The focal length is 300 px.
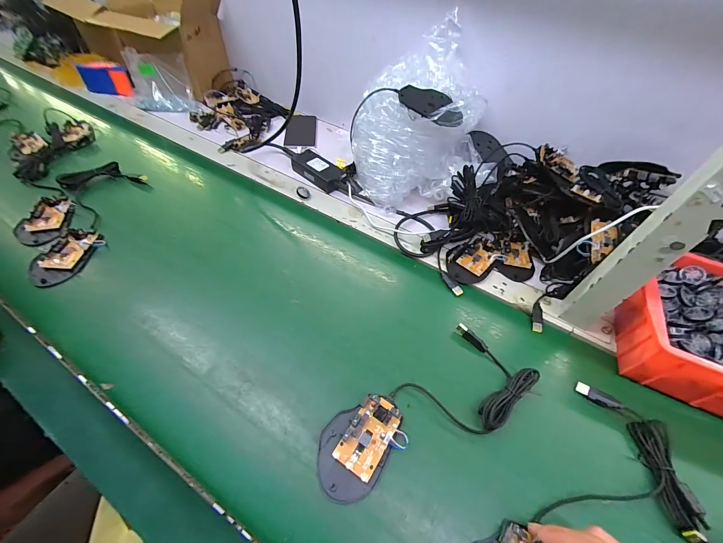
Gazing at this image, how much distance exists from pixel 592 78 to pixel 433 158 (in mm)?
273

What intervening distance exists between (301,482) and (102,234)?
48.5 centimetres

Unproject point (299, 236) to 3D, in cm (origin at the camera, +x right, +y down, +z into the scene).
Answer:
(-10.7, -6.0, 52.9)

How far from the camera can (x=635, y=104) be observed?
47.6 cm

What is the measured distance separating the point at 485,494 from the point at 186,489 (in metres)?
0.301

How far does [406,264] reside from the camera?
0.505 m

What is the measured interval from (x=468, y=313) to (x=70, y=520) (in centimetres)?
89.6

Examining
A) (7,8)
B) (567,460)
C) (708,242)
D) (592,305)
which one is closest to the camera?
(567,460)

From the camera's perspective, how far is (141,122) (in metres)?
0.688

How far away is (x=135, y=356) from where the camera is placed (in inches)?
15.46

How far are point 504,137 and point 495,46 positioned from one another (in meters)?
0.148

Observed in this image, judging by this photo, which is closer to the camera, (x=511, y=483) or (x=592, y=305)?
(x=511, y=483)

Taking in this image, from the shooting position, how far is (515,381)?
0.372m

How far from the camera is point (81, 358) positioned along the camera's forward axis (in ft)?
1.273

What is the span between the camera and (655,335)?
1.151ft

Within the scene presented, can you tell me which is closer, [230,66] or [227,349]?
[227,349]

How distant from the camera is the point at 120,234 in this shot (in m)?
0.506

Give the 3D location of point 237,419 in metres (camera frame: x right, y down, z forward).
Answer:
(-0.141, 0.168, 0.346)

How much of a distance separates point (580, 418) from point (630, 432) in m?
0.053

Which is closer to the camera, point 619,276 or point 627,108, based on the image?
point 619,276

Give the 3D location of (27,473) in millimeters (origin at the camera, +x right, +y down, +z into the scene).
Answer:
(-698, 421, 636)

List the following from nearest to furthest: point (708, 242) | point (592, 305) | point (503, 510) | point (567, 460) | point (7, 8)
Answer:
1. point (503, 510)
2. point (567, 460)
3. point (592, 305)
4. point (708, 242)
5. point (7, 8)

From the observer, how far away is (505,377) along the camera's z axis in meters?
0.390
